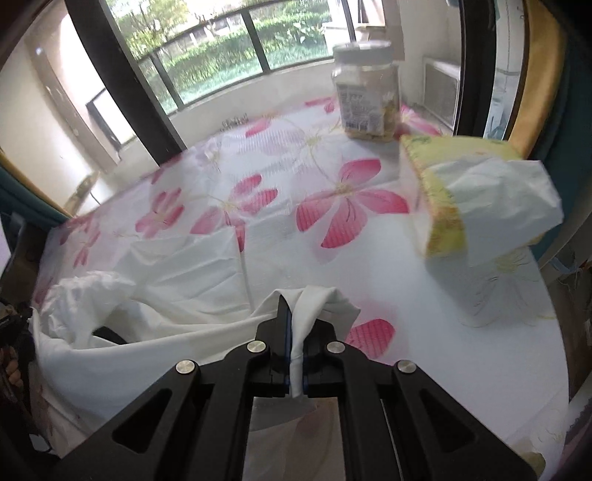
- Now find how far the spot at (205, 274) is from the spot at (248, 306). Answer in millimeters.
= 51
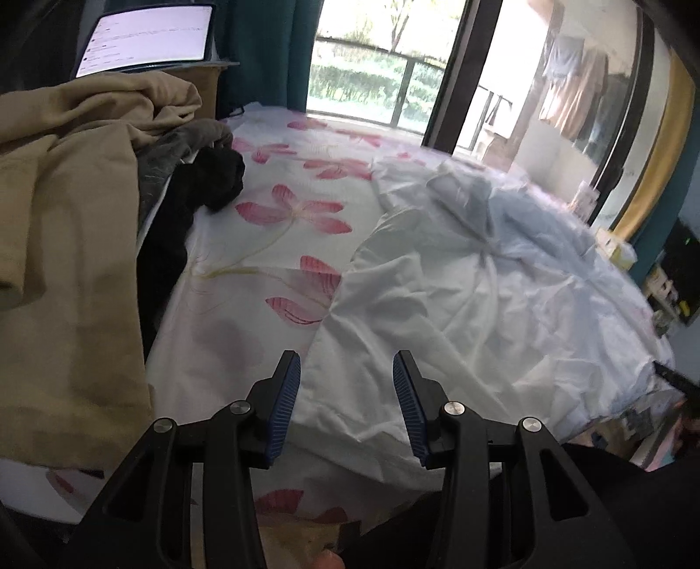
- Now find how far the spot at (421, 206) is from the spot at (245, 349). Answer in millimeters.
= 234
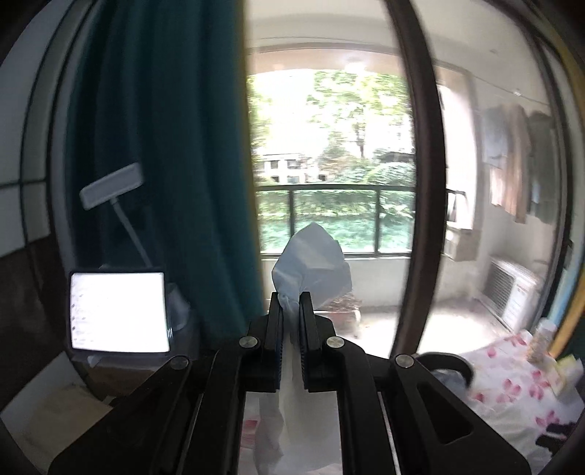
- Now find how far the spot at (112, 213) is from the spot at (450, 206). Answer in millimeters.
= 2507
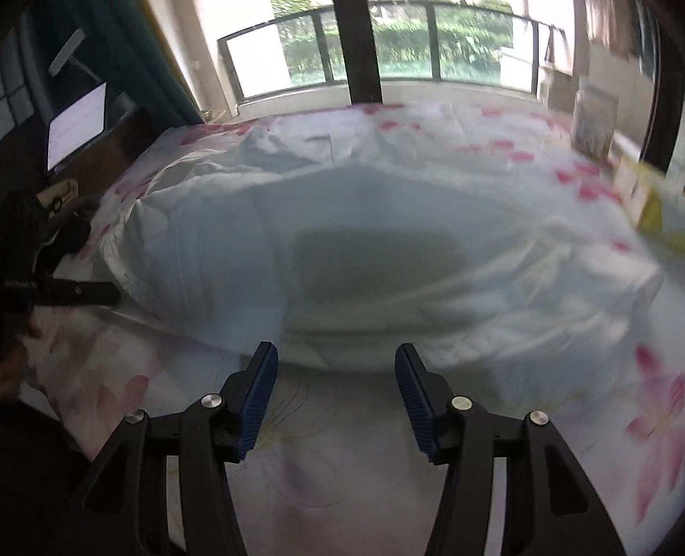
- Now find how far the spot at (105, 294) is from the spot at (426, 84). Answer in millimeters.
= 1985
